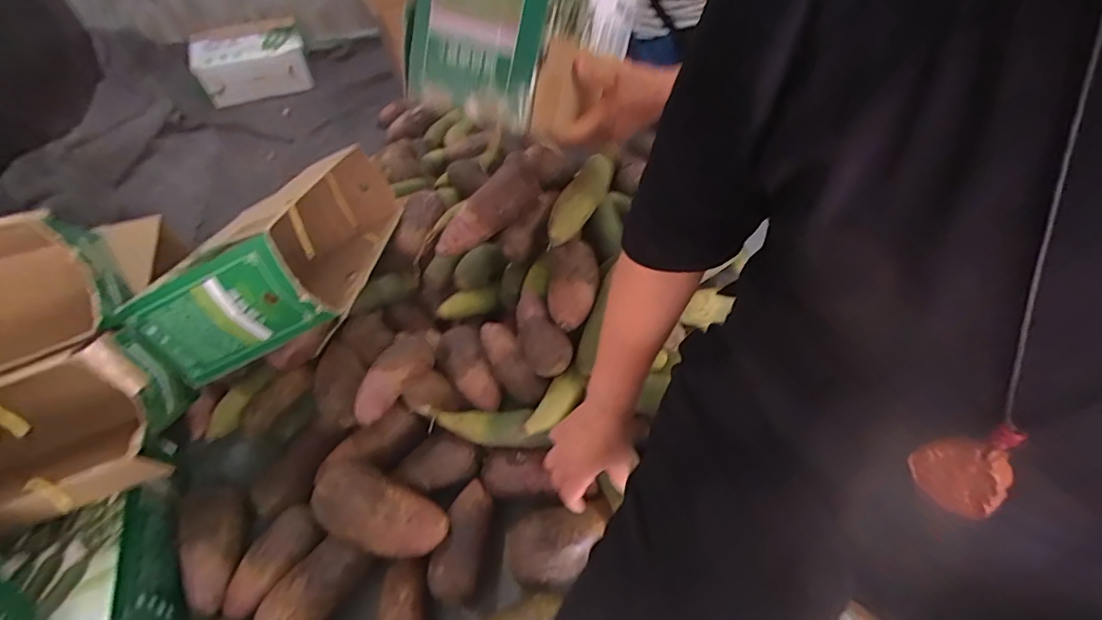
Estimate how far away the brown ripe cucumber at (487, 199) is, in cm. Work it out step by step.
Endpoints: (545, 149), (440, 255)
Actual size ≈ 23.2 cm
Size in pixels = √((545 - 440)² + (255 - 149)²) = 149 px
Focal length ≈ 490 px
Distance = focal length · actual size / size in pixels = 490 · 23.2 / 149 = 76.3 cm
